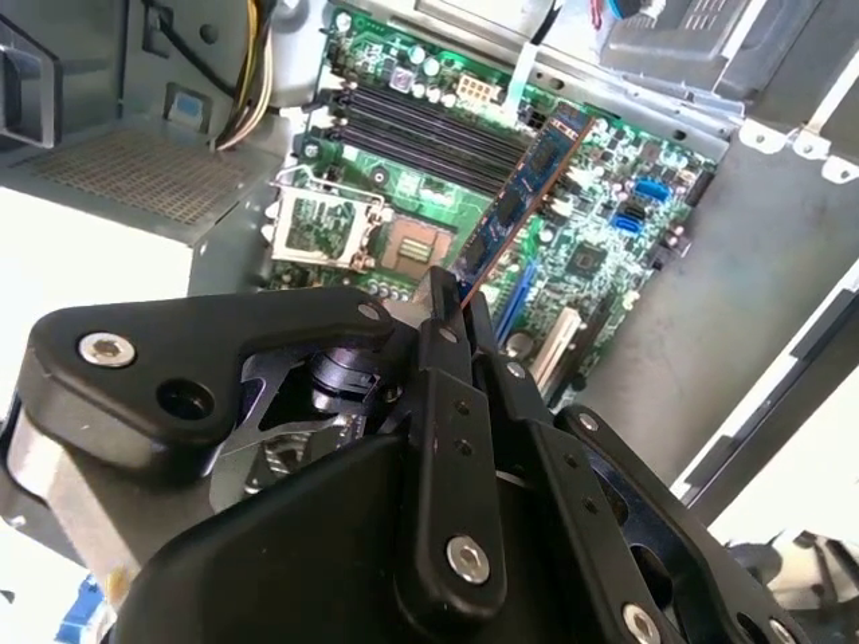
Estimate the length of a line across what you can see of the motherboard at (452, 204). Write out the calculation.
Real size ≈ 24.1 cm
Edges: (303, 143), (643, 283)
Apparent size = √((643 - 303)² + (283 - 143)²) = 368 px
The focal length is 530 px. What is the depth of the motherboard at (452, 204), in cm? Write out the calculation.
Distance from the camera = focal length × real size / apparent size = 530 × 24.1 / 368 = 34.7 cm
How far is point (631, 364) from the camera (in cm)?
36.0
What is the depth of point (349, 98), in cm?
29.7
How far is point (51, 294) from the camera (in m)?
0.208
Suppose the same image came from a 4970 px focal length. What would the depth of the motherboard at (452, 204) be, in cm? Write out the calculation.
Distance from the camera = focal length × real size / apparent size = 4970 × 24.1 / 368 = 325.5 cm
